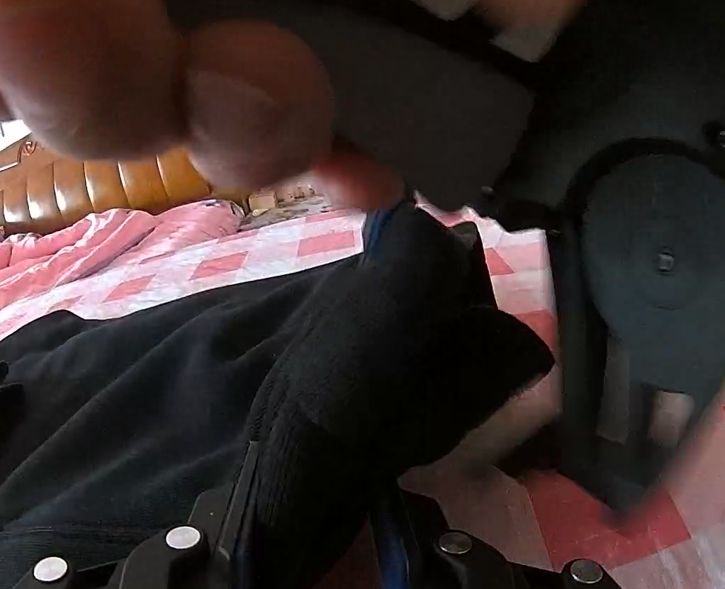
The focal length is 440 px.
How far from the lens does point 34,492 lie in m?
0.15

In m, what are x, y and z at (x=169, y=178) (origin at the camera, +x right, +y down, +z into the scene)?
(-0.749, -0.479, 1.584)

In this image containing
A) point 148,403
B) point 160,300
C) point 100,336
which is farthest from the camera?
point 160,300

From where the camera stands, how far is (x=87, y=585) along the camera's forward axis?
0.06 metres

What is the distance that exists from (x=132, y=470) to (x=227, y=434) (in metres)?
0.04

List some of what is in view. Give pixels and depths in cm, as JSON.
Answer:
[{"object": "wooden headboard", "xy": [113, 184], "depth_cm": 157.6}, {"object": "black pants", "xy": [113, 390], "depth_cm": 19.9}]

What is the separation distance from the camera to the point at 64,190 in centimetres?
157.0

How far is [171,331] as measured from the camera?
246mm

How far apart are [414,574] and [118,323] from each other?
279 mm

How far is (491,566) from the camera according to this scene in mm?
66

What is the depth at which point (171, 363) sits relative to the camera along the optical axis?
210 millimetres

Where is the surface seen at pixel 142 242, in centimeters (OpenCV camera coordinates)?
(-66.3, -17.6, 121.5)

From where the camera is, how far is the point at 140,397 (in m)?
0.20

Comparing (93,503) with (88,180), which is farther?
(88,180)

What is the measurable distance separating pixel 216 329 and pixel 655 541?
22.5 cm

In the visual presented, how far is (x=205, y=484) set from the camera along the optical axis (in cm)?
13.9

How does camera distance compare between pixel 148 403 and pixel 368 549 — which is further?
pixel 148 403

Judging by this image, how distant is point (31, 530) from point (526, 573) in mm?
182
